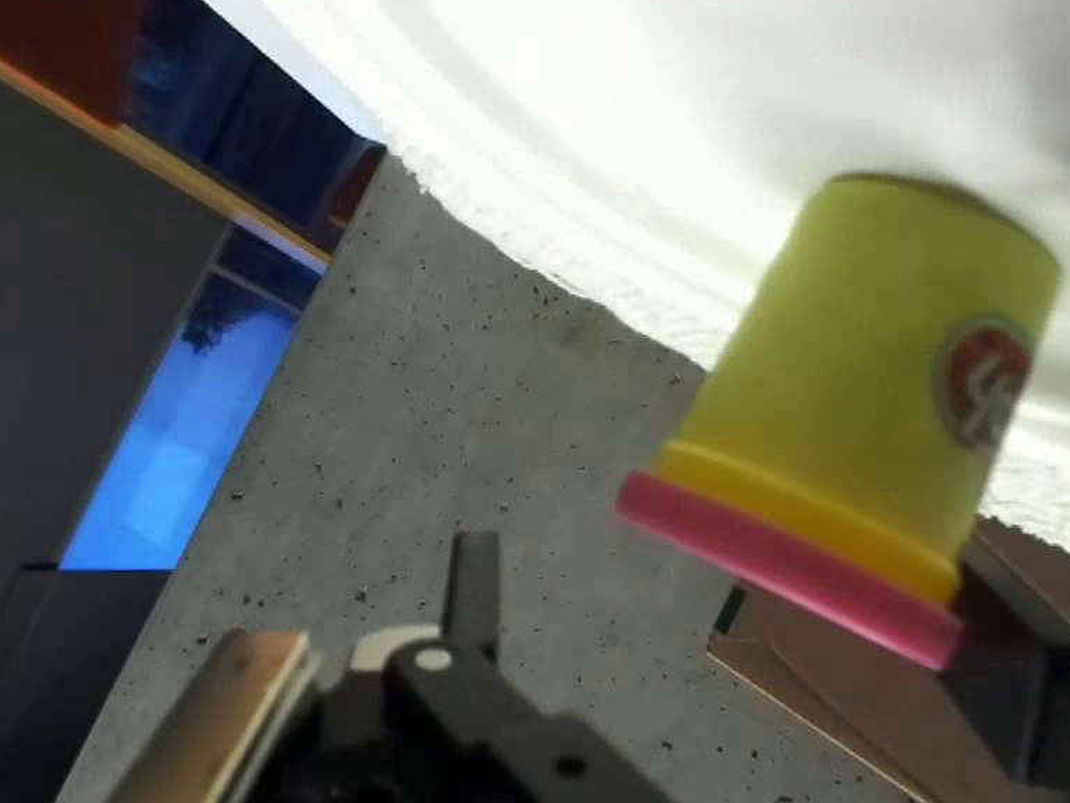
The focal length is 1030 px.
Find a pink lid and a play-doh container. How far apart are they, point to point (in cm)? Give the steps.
Pink lid: pixel (790, 571), depth ≈ 12.4 cm
Play-doh container: pixel (855, 381), depth ≈ 12.9 cm
Difference in the image plane ≈ 2.5 cm
Depth difference = 12.9 - 12.4 = 0.5 cm
Total distance = sqrt(difference in the image plane^2 + depth difference^2) = sqrt(2.5^2 + 0.5^2) = 2.5 cm
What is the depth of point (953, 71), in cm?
10.9
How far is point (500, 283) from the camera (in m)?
0.905
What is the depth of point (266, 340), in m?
3.151
